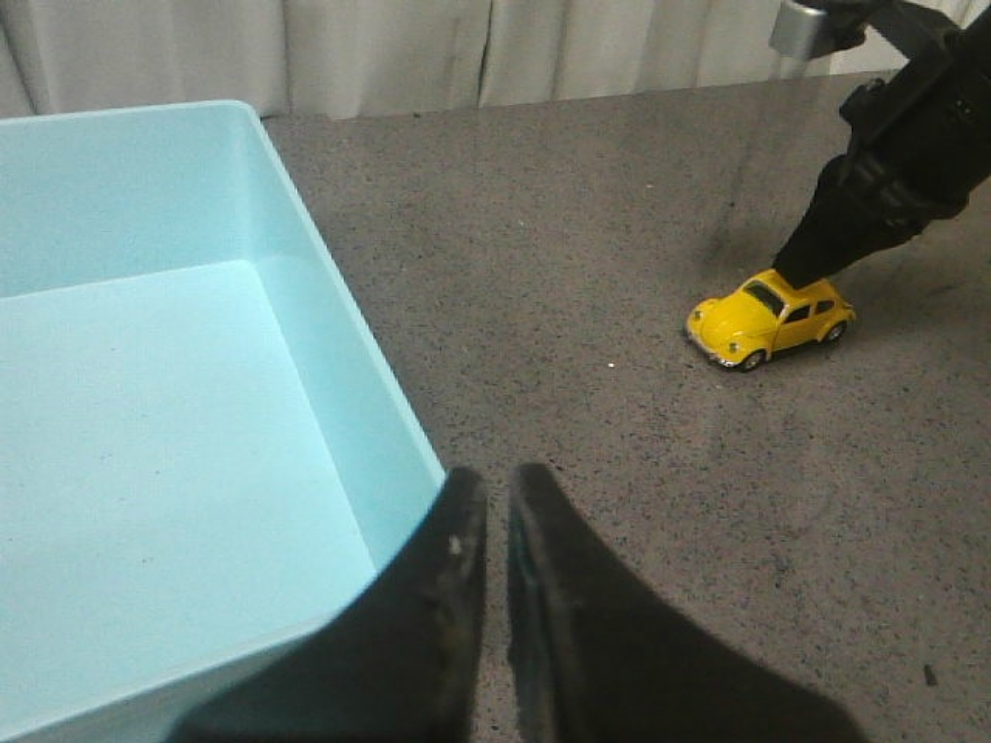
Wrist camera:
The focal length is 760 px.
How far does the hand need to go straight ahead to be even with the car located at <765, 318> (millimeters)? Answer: About 326 millimeters along the axis.
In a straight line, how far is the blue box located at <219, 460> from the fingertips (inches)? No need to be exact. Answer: Distance is 11 inches.
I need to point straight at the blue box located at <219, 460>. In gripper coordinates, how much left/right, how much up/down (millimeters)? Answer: You'd move 128 millimeters left and 108 millimeters down.
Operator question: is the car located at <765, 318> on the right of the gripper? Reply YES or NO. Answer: YES
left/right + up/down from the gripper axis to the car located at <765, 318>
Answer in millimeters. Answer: Move 163 millimeters right and 74 millimeters down.
